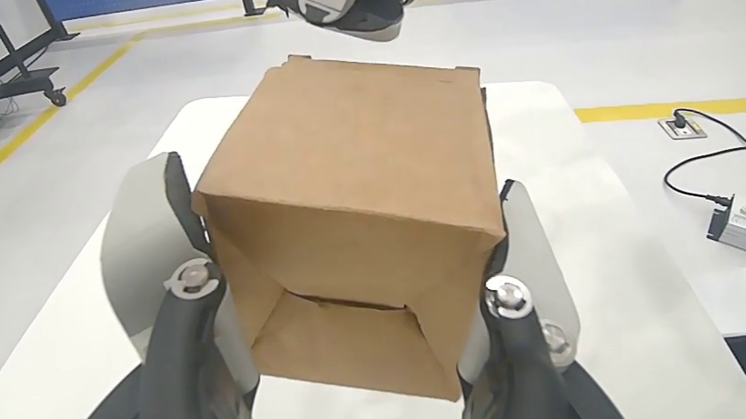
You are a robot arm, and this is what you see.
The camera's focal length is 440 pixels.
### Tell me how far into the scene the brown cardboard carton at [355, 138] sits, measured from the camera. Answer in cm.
12.6 cm.

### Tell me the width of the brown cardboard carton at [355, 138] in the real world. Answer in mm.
75 mm.

